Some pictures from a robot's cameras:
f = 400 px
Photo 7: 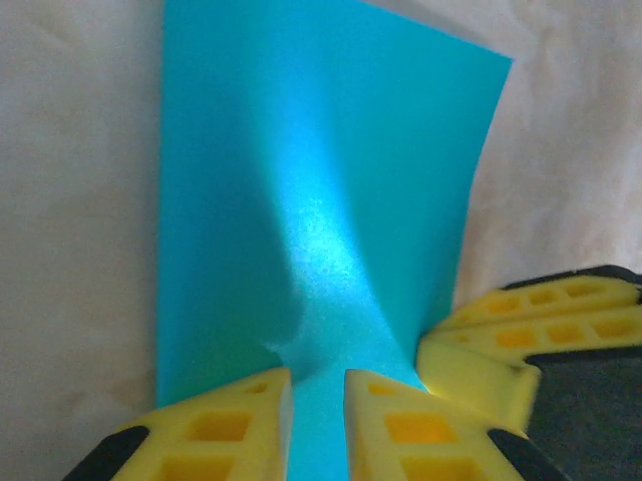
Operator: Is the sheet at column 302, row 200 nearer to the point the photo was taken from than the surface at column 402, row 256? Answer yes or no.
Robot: Yes
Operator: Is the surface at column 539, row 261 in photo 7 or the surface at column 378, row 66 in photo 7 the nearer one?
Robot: surface at column 378, row 66 in photo 7
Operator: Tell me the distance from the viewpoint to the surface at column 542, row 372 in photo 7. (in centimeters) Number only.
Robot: 9.4
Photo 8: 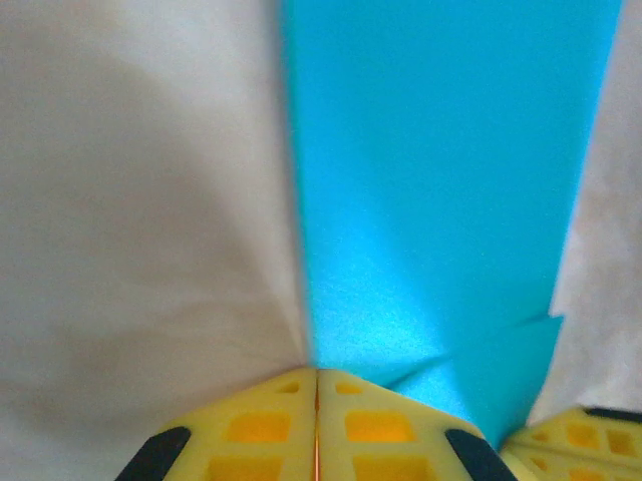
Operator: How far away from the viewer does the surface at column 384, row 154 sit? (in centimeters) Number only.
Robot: 8.9
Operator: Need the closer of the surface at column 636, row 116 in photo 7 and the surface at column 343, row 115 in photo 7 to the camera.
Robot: surface at column 343, row 115 in photo 7
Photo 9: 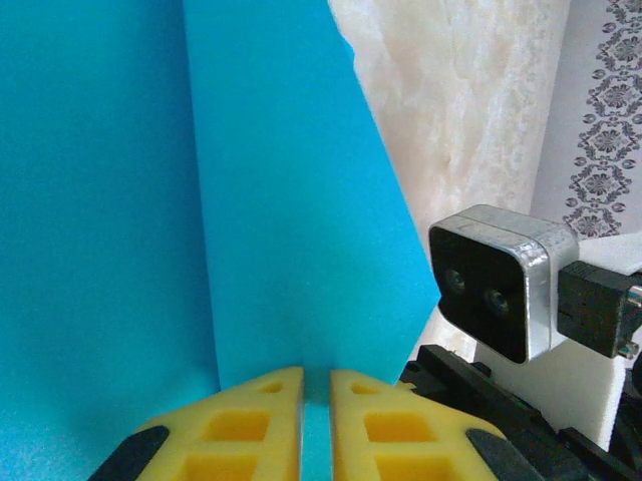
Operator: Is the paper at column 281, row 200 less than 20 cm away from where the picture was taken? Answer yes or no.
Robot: Yes
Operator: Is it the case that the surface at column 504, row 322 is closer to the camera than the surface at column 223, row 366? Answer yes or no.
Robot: No
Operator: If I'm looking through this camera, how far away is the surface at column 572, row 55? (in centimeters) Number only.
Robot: 55.4
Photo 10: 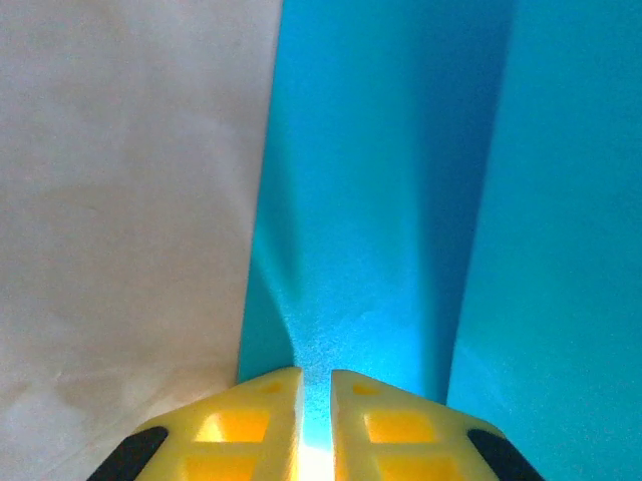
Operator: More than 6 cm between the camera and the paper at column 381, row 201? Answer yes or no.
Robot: Yes
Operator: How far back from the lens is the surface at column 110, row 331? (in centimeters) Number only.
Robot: 6.5
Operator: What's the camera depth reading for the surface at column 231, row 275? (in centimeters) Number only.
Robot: 7.3
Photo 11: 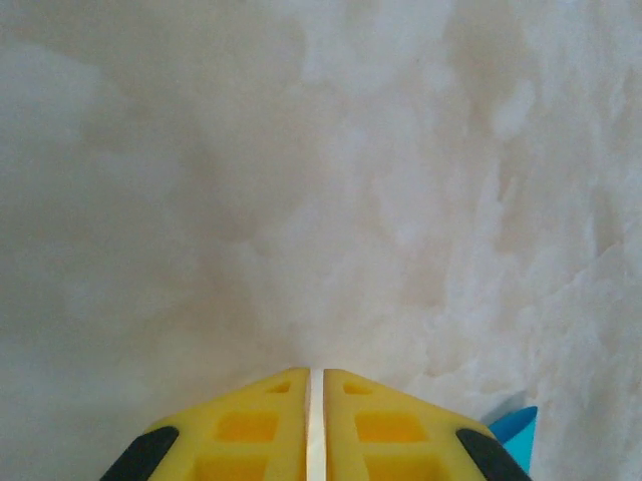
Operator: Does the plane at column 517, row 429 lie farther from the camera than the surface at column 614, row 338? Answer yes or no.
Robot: No
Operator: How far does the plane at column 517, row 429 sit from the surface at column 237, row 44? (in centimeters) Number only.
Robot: 16.6
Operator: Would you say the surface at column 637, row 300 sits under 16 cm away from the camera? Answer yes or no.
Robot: No
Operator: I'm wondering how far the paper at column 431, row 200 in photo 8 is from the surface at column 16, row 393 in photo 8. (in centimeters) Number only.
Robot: 9.4
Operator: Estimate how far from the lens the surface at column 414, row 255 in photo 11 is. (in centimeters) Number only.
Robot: 11.4
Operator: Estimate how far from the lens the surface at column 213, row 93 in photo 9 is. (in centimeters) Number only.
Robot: 7.1
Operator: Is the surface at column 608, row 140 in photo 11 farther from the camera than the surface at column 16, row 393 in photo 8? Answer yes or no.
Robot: Yes
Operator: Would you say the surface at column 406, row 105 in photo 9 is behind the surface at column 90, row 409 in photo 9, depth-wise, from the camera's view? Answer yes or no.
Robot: Yes
